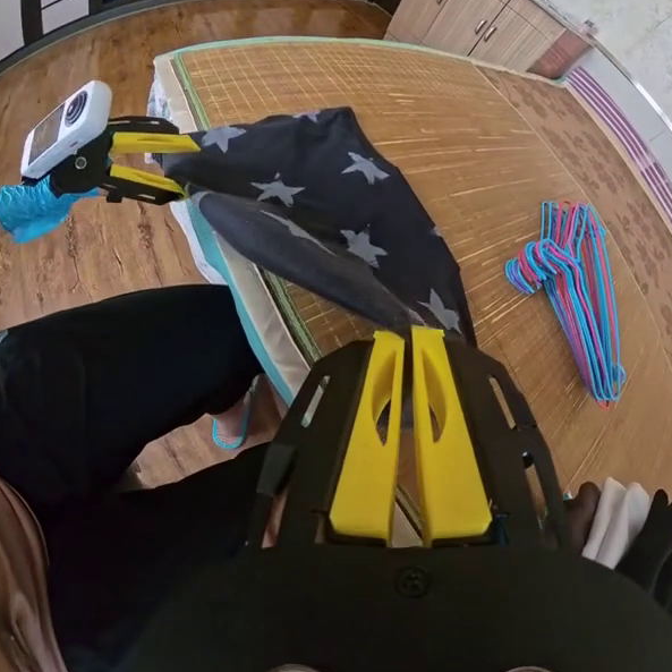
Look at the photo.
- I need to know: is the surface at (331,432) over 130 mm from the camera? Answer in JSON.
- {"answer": false}
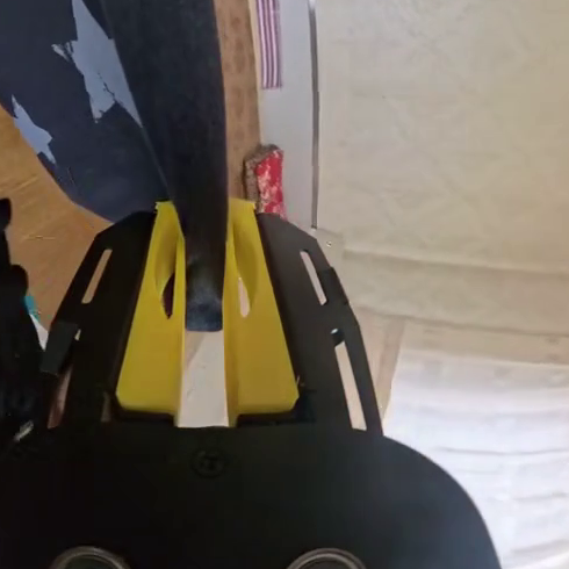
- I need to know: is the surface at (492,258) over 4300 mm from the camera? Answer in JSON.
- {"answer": false}
